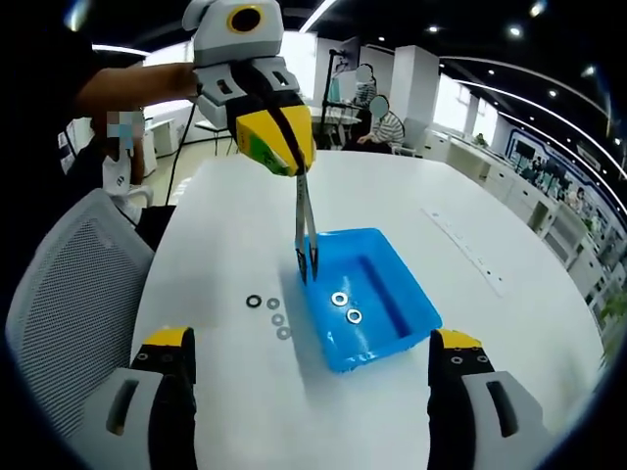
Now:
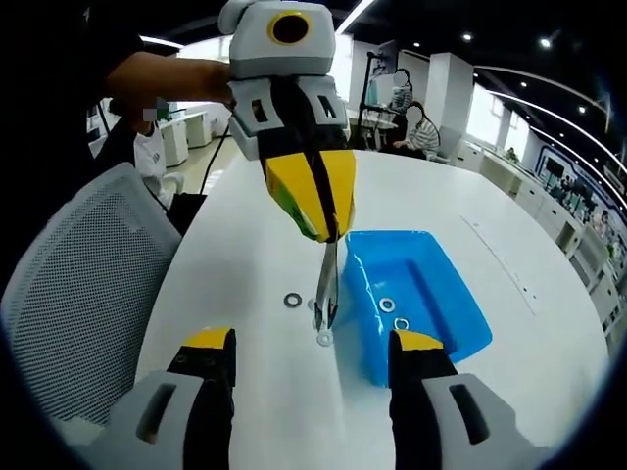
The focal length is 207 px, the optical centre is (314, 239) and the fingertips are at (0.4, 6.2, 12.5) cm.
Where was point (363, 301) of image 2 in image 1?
[317, 296]
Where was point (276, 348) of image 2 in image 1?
[241, 345]
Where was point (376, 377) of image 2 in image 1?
[332, 366]
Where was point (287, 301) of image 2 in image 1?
[249, 302]
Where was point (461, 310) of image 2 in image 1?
[411, 300]
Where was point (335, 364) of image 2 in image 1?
[294, 356]
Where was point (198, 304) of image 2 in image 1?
[172, 314]
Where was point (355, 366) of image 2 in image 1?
[313, 357]
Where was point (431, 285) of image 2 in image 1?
[383, 278]
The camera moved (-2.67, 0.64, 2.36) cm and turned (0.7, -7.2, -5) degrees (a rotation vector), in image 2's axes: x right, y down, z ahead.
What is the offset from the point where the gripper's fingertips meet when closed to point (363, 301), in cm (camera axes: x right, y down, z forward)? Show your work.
Same point in image 1: (317, 296)
Lens distortion: too large to triangulate
Depth by eye ≈ 18.6 cm
Right of the camera ≈ 4.7 cm
Down from the camera ≈ 5.9 cm
From the fingertips = (right, down, depth) - fingertips = (4.7, 5.9, 18.6) - (0.4, 6.2, 12.5) = (4.3, -0.3, 6.1) cm
Between the fingers? no
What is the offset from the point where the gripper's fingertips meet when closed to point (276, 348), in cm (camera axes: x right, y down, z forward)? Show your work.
Same point in image 1: (241, 345)
Lens distortion: too large to triangulate
Depth by eye ≈ 17.4 cm
Right of the camera ≈ -3.6 cm
Down from the camera ≈ 10.3 cm
From the fingertips = (right, down, depth) - fingertips = (-3.6, 10.3, 17.4) - (0.4, 6.2, 12.5) = (-4.0, 4.1, 4.9) cm
Between the fingers? no
